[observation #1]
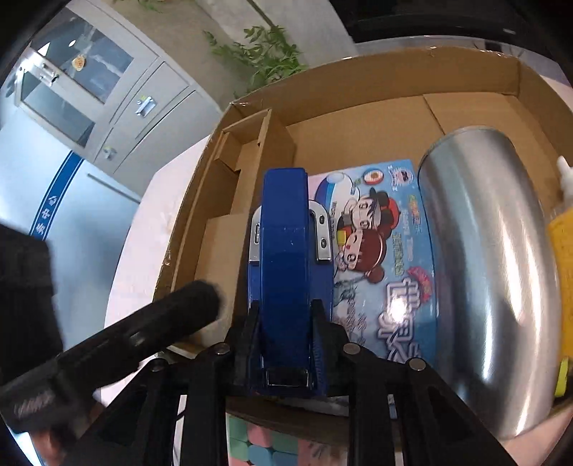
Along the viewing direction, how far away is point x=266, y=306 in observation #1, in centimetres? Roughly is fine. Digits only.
11

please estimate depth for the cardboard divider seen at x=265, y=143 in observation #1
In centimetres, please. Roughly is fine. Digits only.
18

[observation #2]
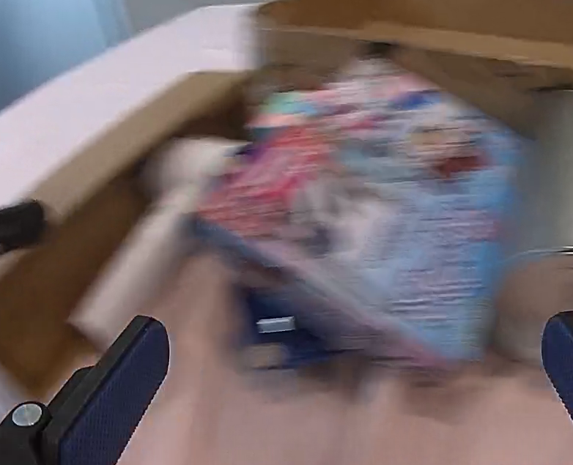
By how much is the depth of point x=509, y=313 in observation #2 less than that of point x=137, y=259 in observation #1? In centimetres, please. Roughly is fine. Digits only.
22

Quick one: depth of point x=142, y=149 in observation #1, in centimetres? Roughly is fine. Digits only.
72

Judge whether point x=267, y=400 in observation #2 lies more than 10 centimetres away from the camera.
Yes.

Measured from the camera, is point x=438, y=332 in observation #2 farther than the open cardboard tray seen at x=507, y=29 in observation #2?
No.

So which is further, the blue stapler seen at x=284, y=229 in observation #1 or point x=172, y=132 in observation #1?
point x=172, y=132 in observation #1

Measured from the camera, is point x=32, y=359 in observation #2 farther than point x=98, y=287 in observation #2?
No.

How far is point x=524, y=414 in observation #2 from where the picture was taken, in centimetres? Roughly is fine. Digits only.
16

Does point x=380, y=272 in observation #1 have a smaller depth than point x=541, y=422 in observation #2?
Yes.

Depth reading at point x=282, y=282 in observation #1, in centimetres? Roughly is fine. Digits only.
12

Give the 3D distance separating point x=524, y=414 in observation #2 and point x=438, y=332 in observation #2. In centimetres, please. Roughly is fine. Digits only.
5

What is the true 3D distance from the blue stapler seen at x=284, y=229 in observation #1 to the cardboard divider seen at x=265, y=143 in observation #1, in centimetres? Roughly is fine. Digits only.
11

